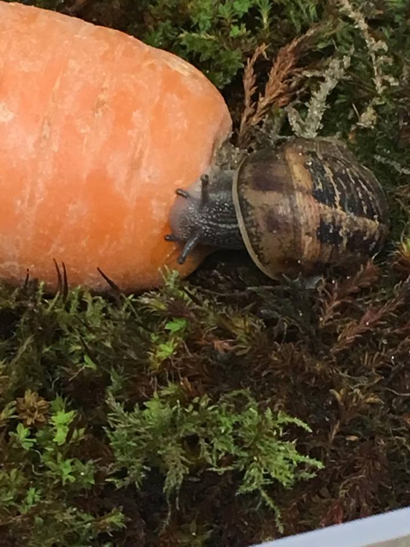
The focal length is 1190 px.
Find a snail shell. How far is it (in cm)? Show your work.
Location: (308, 207)
Edge pixels: (233, 199), (387, 216)
Apparent size = √((387 - 233)² + (216 - 199)²) = 155 px
Physical size ≈ 2.8 cm
Depth = focal length · physical size / apparent size = 1190 · 2.8 / 155 = 21.5 cm
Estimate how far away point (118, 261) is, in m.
0.213
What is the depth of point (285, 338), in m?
0.205
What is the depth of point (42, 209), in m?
0.205
